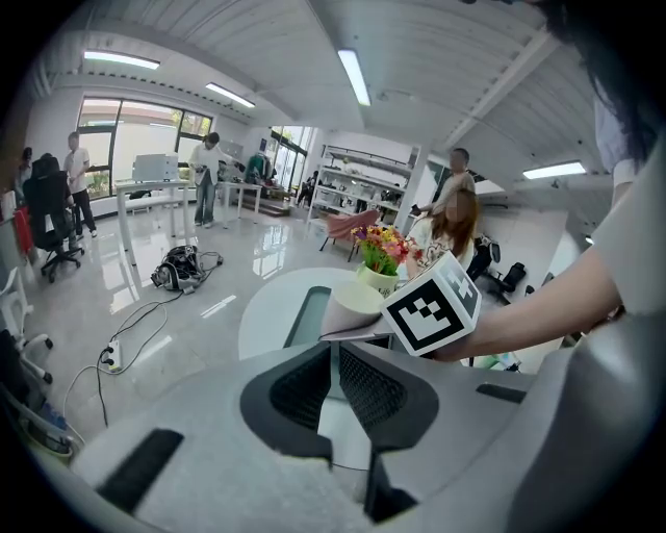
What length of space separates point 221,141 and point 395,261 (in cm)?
509.8

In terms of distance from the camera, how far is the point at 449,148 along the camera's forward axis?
2.375 m

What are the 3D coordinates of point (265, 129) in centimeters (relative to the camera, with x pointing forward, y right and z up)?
(376.3, -205.5, 420.6)

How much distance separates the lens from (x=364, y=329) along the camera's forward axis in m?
0.186

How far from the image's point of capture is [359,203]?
350.8cm

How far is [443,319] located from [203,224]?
3.079 m

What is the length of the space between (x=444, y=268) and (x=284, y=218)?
401.5 cm

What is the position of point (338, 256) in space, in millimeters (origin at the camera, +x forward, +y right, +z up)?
(2492, 101, 138)

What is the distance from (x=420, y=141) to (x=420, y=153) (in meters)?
0.336

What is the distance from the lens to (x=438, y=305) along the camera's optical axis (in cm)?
11.4

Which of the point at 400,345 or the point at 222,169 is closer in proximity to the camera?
the point at 400,345

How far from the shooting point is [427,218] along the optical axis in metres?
0.919

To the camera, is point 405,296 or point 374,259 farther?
point 374,259

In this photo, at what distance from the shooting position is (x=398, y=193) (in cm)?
315.1

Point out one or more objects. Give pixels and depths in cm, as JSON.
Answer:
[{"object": "cup", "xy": [359, 301], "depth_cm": 21.1}]

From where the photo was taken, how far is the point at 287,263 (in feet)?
6.142

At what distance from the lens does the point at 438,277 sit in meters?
0.113

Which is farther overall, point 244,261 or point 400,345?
point 244,261
